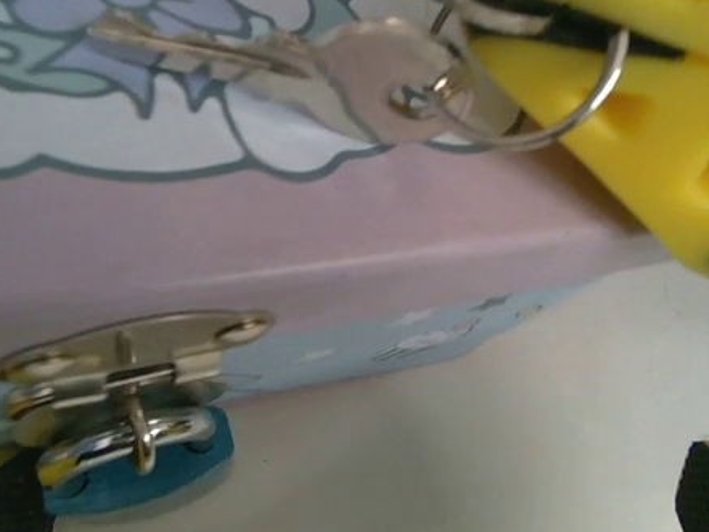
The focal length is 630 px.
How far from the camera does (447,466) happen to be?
0.424 ft

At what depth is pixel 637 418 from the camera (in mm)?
153

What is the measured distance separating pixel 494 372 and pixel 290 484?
0.174 ft

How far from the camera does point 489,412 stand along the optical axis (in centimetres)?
13.8

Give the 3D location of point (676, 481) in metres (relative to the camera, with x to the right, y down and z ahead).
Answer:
(0.076, 0.051, 0.150)

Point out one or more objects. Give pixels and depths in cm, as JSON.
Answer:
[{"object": "pale blue cartoon tin", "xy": [159, 259], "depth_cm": 4.6}, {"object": "padlock", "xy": [158, 484], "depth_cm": 9.4}]

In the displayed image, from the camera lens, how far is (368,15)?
0.06m

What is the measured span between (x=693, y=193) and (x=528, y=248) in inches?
0.58

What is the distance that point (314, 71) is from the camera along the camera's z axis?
5.3cm

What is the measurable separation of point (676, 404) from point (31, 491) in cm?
14.5

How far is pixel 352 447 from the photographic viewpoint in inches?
4.85

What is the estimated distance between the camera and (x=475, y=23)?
47 millimetres

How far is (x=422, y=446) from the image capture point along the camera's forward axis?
12.9cm

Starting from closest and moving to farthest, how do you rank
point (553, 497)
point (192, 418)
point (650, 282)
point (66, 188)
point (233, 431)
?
point (66, 188)
point (192, 418)
point (233, 431)
point (553, 497)
point (650, 282)

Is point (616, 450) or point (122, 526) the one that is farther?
point (616, 450)

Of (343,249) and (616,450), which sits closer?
(343,249)

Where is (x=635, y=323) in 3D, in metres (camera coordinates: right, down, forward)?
(0.074, 0.015, 0.166)

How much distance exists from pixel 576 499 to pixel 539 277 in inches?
3.44
